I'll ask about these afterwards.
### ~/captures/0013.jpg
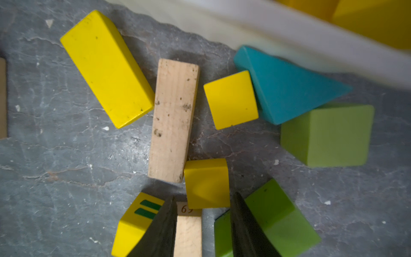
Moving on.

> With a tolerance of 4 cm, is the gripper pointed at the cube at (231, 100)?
no
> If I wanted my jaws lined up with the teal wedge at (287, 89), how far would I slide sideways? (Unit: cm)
right: 4.1
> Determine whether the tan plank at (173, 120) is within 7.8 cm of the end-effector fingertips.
yes
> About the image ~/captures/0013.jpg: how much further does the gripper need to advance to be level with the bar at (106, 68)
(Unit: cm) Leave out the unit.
3.1
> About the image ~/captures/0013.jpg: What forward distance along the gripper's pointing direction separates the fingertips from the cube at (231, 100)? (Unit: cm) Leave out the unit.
1.3
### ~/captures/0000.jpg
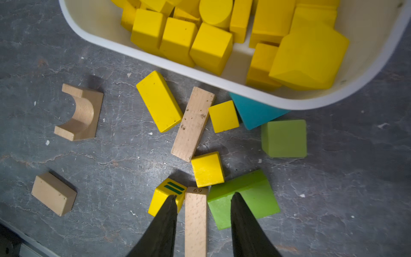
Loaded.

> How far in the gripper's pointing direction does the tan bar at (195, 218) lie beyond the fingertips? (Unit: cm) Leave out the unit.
3.7
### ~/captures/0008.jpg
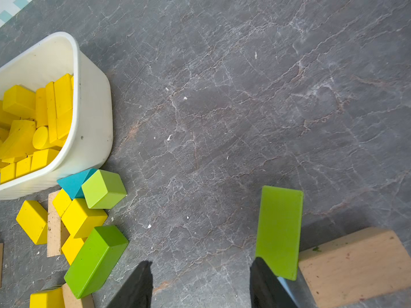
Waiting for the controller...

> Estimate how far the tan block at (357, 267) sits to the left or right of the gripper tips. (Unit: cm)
right: 10.0
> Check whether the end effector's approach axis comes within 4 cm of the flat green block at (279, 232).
no
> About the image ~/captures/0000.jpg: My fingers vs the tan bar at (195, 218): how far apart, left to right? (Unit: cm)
left: 0.8
